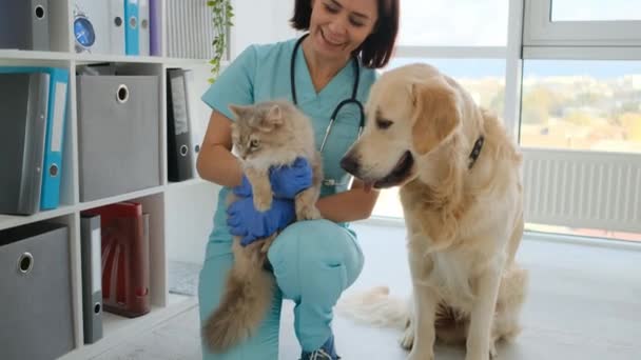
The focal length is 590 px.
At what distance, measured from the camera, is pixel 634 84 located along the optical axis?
3.32 m

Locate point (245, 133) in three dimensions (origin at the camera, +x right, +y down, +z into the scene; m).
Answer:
(-0.19, -0.12, 1.53)

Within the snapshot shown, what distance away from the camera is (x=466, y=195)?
1.49 meters

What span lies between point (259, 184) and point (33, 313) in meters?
0.72

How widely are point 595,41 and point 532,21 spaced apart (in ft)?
1.14

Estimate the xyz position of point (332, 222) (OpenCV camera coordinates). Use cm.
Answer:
(3, 11, 159)

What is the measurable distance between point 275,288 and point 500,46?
236 cm

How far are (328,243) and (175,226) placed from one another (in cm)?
138

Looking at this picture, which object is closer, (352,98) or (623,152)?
(352,98)

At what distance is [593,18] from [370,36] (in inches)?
80.7

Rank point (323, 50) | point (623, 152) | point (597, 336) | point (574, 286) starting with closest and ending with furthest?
point (323, 50) → point (597, 336) → point (574, 286) → point (623, 152)

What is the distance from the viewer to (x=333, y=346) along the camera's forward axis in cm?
173

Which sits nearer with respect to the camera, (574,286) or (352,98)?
(352,98)

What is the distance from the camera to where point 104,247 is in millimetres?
2041

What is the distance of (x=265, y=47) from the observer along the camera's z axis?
1783 mm

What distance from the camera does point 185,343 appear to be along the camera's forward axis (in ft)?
6.23

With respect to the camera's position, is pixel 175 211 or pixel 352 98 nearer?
pixel 352 98

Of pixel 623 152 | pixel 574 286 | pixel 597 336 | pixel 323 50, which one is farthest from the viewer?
pixel 623 152

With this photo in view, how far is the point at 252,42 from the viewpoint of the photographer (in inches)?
116

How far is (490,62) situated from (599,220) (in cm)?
108

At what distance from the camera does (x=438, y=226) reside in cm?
152

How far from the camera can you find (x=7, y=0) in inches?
60.4

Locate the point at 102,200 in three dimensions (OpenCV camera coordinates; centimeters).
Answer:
(-67, 6, 182)
